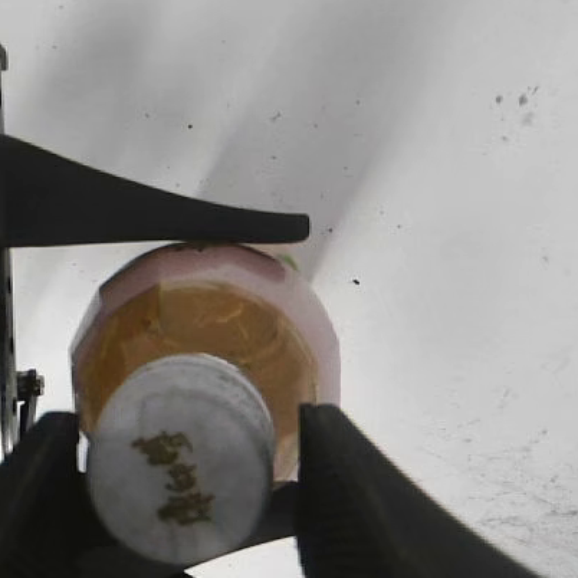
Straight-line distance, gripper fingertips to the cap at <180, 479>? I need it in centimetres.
The Euclidean distance from the gripper fingertips to the cap at <180, 479> is 1.3 centimetres.
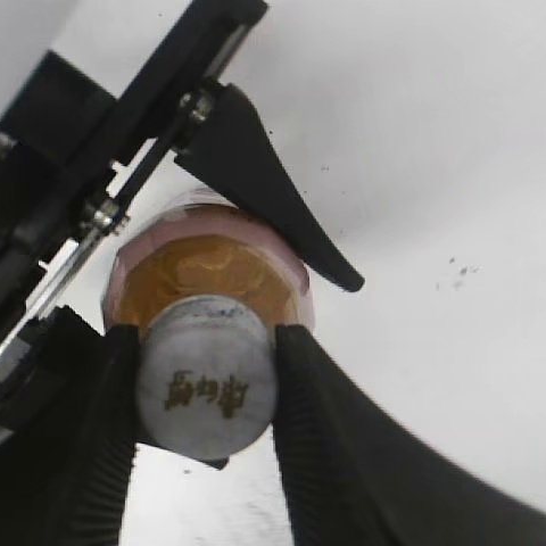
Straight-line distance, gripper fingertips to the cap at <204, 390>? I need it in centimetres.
The Euclidean distance from the gripper fingertips to the cap at <204, 390> is 1.6 centimetres.
